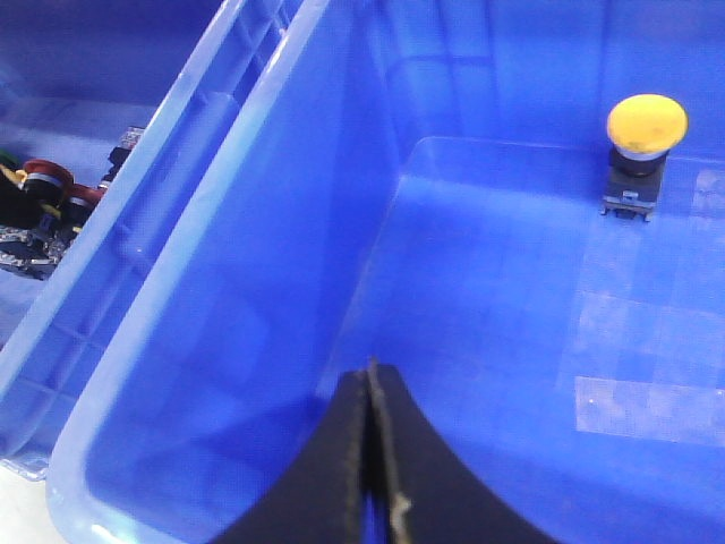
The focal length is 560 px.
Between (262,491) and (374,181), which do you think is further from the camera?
(374,181)

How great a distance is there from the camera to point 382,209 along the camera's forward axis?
40.5 cm

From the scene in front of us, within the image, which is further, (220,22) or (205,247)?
(220,22)

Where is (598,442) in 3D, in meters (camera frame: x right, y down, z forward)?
(0.129, 0.099, 0.304)

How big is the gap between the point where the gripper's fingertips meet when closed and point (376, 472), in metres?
0.02

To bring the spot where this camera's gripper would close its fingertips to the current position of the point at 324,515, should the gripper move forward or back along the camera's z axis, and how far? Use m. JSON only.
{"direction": "back", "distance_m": 0.050}

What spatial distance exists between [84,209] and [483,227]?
1.102 ft

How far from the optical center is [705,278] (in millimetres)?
329

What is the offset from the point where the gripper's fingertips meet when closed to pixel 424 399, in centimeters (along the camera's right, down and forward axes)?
(3.7, 5.3, 22.3)

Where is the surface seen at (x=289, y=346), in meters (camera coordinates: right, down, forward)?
(-0.040, 0.050, 0.319)

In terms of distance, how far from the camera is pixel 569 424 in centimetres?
31.2

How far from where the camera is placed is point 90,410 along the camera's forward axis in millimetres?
207

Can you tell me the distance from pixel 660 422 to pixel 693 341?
5.0 centimetres

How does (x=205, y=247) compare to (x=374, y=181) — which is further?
(x=374, y=181)

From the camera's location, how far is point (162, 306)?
22.5 cm

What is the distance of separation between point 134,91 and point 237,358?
14.42 inches

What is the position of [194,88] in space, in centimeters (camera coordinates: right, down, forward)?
(-8.6, -8.9, 29.3)

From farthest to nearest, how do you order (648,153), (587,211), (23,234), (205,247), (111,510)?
(23,234) > (587,211) > (648,153) > (205,247) > (111,510)

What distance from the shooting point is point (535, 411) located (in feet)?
1.05

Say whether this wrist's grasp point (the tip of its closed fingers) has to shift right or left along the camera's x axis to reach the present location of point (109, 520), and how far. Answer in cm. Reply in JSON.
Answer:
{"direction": "left", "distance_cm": 8.4}

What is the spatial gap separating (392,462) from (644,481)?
0.879 feet

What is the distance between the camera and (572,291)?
347 millimetres

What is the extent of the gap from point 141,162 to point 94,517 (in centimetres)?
16.0

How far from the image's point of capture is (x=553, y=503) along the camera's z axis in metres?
0.29

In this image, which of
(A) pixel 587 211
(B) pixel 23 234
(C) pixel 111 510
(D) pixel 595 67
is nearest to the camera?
(C) pixel 111 510

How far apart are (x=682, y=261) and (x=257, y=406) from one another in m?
0.26

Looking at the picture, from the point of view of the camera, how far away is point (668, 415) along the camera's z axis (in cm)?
30.1
